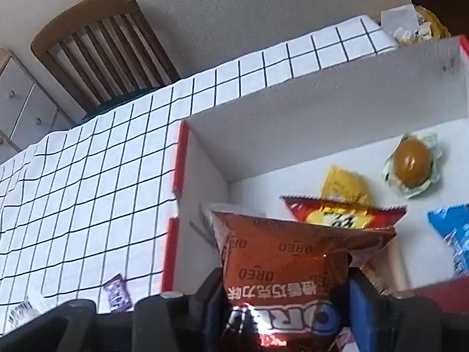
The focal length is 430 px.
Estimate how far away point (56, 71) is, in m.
1.215
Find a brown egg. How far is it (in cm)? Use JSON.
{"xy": [411, 164], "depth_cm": 37.4}
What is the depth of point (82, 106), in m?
1.334
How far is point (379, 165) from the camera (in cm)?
41.8
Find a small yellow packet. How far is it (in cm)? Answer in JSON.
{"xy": [348, 187], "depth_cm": 36.5}
